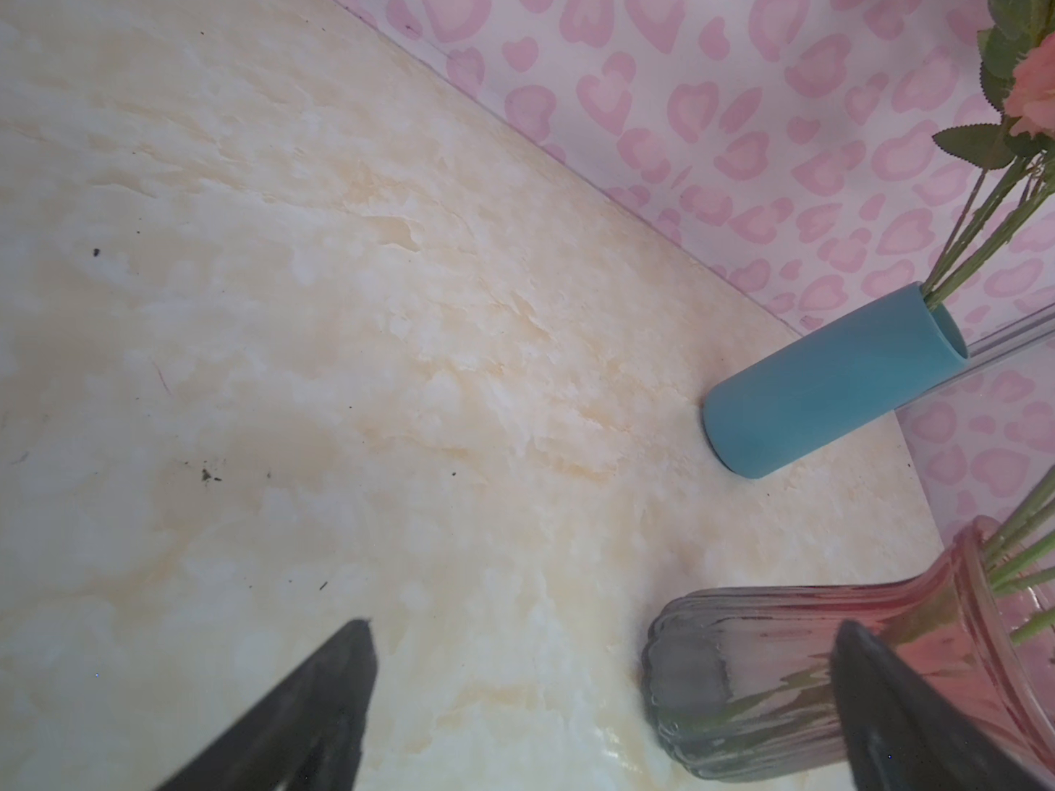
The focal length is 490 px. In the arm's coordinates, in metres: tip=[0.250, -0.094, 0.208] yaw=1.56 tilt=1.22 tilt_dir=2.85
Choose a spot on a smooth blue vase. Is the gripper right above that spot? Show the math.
Smooth blue vase: pixel (894, 348)
Spot straight below the gripper: (326, 724)
Offset right in the image ≈ 0.290 m
Offset up in the image ≈ 0.219 m
Image right, in the arm's axes = (cos(yaw), sin(yaw)) = (cos(1.56), sin(1.56)) = (0.011, 1.000)
Image up, in the arm's axes = (-sin(yaw), cos(yaw)) = (-1.000, 0.011)
Move = offset right × image right + offset up × image up = 0.290 × (0.011, 1.000) + 0.219 × (-1.000, 0.011) = (-0.216, 0.292) m
Target = tip + move = (0.250, -0.094) + (-0.216, 0.292) = (0.034, 0.198) m
Distance to move = √((-0.216)² + 0.292²) = 0.363 m
Lined up (within 0.02 m)? 0.363 ≥ 0.02, so no
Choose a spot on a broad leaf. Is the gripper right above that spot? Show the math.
Broad leaf: pixel (975, 140)
Spot straight below the gripper: (326, 724)
Offset right in the image ≈ 0.280 m
Offset up in the image ≈ 0.330 m
Image right, in the arm's axes = (cos(yaw), sin(yaw)) = (cos(1.56), sin(1.56)) = (0.011, 1.000)
Image up, in the arm's axes = (-sin(yaw), cos(yaw)) = (-1.000, 0.011)
Move = offset right × image right + offset up × image up = 0.280 × (0.011, 1.000) + 0.330 × (-1.000, 0.011) = (-0.327, 0.284) m
Target = tip + move = (0.250, -0.094) + (-0.327, 0.284) = (-0.077, 0.190) m
Distance to move = √((-0.327)² + 0.284²) = 0.433 m
Lined up (within 0.02 m)? 0.433 ≥ 0.02, so no
